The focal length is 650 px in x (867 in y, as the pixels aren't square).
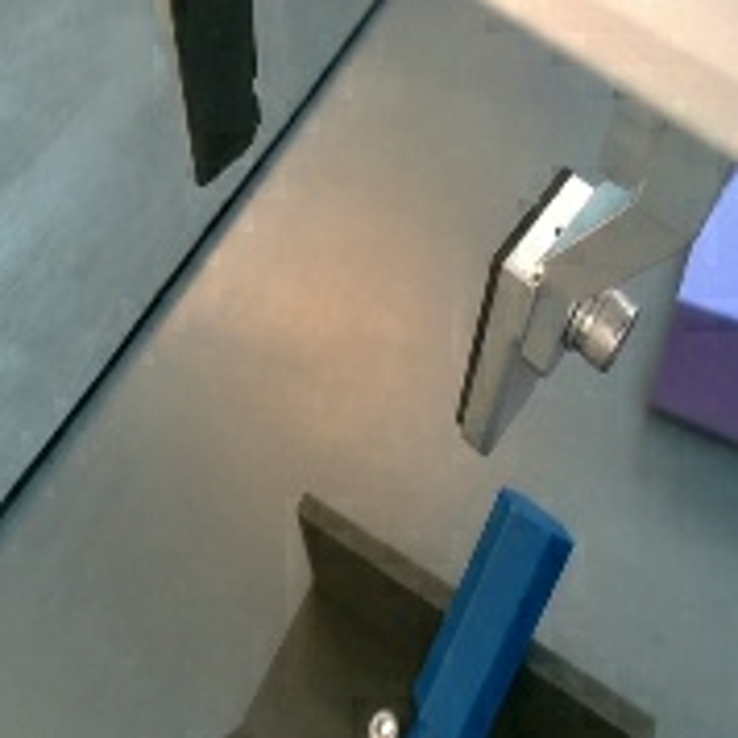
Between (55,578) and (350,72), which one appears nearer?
(55,578)

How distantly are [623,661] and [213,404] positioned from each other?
197 mm

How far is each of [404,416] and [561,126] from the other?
180 mm

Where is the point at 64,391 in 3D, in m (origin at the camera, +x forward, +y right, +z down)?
(0.311, -0.153, 0.009)

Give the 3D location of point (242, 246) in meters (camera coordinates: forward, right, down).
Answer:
(0.368, -0.073, -0.053)

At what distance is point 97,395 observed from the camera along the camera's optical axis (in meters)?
0.32

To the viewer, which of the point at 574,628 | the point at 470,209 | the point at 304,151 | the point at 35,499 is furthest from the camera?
the point at 304,151

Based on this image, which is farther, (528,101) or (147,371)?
(528,101)

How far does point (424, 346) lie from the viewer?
32.2cm

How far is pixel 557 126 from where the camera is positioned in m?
0.39

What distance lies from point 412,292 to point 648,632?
16.1 cm

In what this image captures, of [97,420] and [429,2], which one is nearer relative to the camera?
[97,420]

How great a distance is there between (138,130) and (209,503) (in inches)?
6.75

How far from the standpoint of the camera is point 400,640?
0.24 metres

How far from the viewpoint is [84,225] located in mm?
331

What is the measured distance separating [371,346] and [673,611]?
156mm

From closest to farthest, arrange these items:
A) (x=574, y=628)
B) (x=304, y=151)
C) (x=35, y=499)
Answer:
(x=574, y=628), (x=35, y=499), (x=304, y=151)

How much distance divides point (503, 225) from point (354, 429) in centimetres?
12.5

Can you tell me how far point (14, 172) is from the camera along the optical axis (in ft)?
1.04

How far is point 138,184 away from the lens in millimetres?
351

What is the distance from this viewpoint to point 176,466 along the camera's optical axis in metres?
0.30

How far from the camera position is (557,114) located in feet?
1.31

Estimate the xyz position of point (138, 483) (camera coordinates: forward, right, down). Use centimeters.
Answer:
(29.7, -10.9, 4.1)
